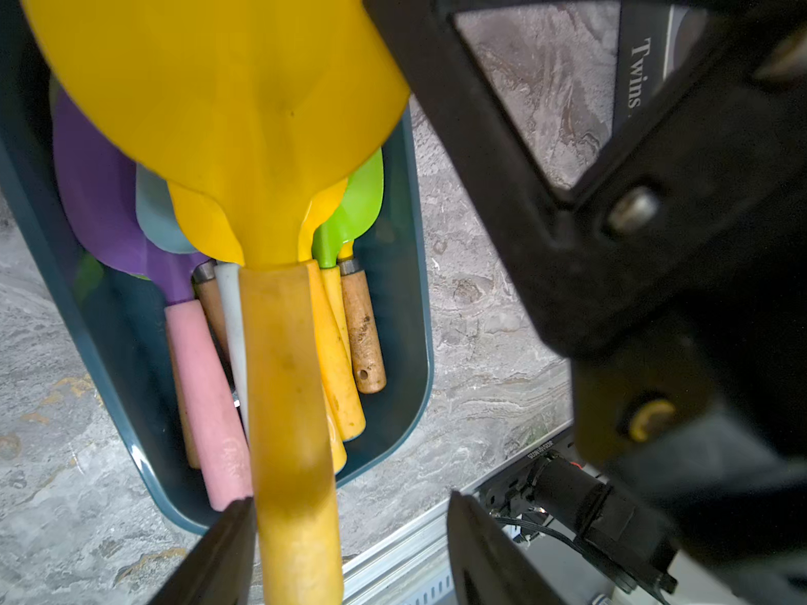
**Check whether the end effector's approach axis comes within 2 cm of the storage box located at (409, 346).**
No.

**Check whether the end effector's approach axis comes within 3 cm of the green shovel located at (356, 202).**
No.

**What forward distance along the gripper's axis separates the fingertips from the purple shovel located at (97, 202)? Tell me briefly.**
About 8.8 cm.

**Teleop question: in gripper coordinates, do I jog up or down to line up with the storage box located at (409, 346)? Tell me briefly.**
It's down in the gripper's frame.

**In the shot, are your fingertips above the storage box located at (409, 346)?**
No.

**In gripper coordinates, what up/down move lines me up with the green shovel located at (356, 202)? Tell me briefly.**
You'd move 5.3 cm up.

